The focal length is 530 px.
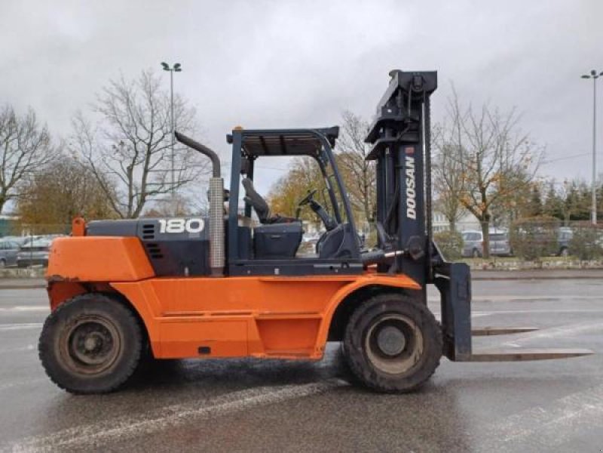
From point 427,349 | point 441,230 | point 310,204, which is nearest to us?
point 427,349

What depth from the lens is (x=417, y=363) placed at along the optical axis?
5.26 metres

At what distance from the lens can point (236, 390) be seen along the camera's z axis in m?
5.43

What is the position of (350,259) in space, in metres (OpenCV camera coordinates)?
(0.52, 0.34, 5.50)

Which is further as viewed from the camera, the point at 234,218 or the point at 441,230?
the point at 441,230

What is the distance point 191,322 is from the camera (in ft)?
17.1

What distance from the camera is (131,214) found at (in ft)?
80.3

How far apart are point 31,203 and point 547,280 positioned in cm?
2963

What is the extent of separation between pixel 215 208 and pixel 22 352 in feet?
13.3

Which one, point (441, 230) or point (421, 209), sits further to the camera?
point (441, 230)

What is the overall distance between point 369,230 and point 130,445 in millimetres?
7080

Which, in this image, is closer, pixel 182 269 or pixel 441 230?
pixel 182 269

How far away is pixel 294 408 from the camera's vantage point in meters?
4.84

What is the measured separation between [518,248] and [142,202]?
16720mm

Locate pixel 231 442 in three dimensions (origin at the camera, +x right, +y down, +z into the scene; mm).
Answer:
(-541, 1671, 4086)

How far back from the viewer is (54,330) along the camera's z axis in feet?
17.4

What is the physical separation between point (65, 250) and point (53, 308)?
2.97 feet

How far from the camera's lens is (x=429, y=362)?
5230 millimetres

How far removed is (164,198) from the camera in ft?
82.6

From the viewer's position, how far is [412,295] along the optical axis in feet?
18.5

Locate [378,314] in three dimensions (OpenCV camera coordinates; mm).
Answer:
(768, 882, 5285)

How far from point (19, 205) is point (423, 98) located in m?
34.0

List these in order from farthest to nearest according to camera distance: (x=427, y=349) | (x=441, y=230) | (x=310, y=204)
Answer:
(x=441, y=230)
(x=310, y=204)
(x=427, y=349)
